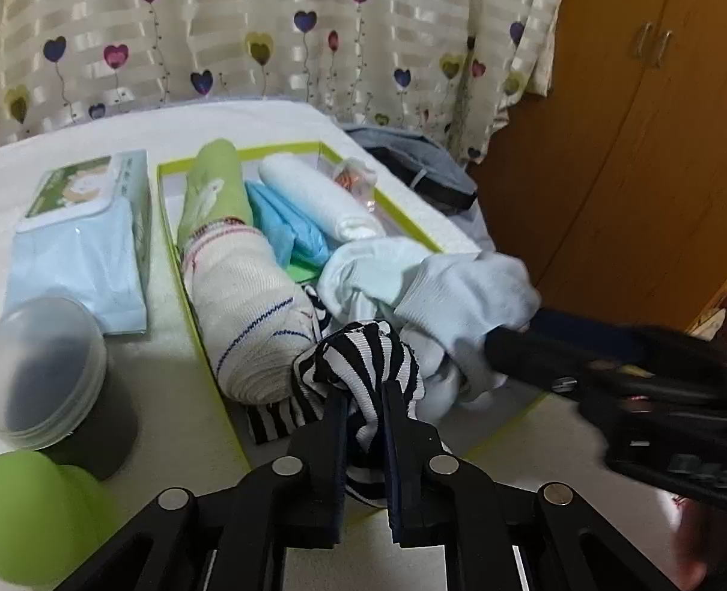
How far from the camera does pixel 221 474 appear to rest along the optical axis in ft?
0.47

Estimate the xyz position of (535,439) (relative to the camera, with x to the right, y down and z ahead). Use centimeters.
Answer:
(9.8, 8.2, 18.5)

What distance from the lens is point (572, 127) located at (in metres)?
0.74

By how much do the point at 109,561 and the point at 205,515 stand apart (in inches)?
0.98

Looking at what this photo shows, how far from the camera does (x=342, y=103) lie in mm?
779

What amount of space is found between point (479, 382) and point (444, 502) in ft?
0.31

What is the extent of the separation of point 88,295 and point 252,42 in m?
0.65

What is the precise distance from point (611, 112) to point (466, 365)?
2.760 ft

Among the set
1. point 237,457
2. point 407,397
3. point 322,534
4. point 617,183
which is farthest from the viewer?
point 617,183

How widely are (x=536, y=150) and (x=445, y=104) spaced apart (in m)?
0.27

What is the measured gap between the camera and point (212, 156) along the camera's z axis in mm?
221

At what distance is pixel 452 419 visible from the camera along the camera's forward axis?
18.2cm

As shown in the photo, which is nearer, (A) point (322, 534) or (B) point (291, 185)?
(A) point (322, 534)

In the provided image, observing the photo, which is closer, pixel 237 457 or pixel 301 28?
pixel 237 457

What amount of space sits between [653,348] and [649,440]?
0.09 metres

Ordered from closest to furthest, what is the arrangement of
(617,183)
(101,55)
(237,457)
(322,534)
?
(322,534) → (237,457) → (101,55) → (617,183)

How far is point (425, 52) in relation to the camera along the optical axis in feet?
2.37

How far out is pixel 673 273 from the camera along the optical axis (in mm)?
609

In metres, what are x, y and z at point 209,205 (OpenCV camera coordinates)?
(-0.083, -0.049, 0.185)

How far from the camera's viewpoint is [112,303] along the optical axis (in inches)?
5.94

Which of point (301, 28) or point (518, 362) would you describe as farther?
point (301, 28)

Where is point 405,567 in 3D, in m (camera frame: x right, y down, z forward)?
(0.018, 0.118, 0.129)

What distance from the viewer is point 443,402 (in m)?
0.16
